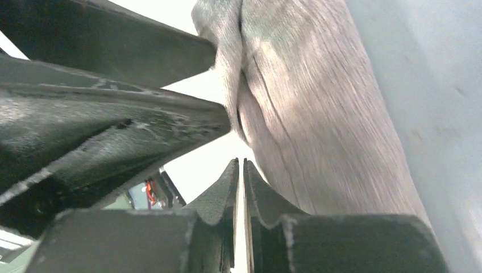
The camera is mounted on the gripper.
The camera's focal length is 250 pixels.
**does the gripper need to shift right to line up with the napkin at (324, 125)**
Yes

